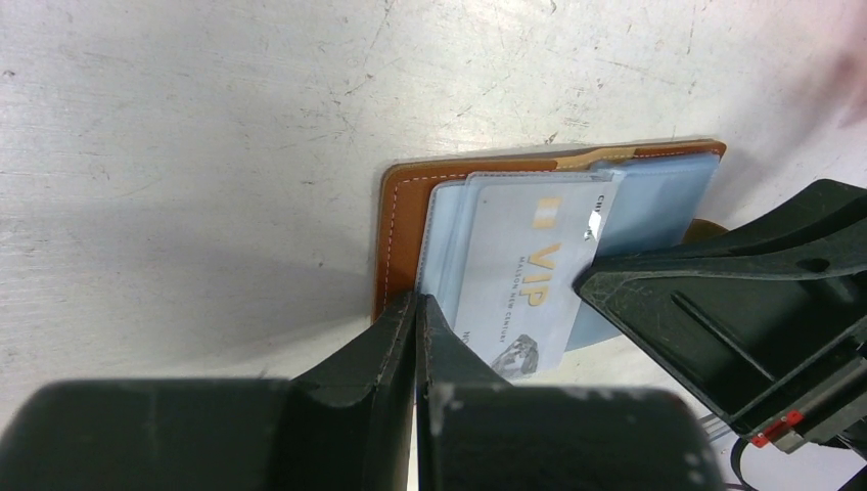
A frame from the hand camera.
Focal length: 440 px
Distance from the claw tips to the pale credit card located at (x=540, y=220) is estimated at 5.1 centimeters.
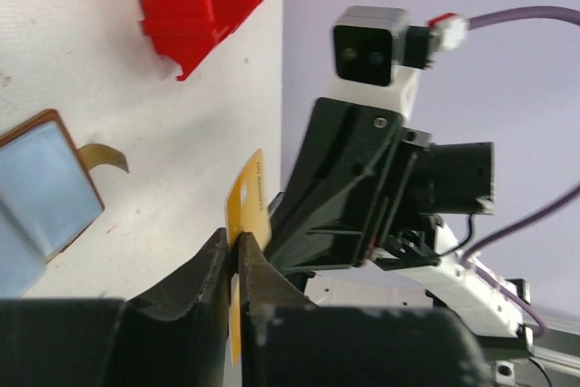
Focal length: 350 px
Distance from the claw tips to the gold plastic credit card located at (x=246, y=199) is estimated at 1.8 centimeters.
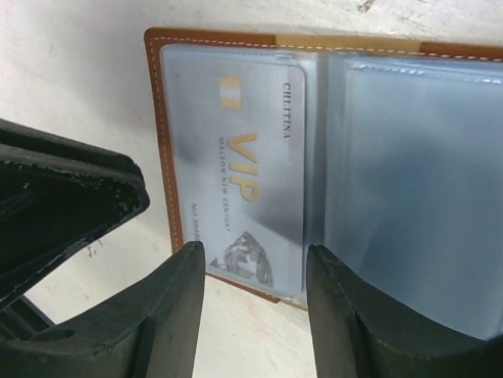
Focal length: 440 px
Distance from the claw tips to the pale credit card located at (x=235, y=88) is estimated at 5.5 centimeters.
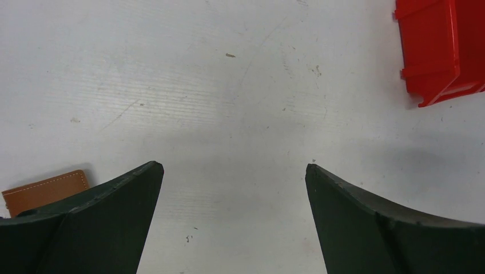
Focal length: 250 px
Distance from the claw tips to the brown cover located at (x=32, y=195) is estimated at 23.9 centimeters.
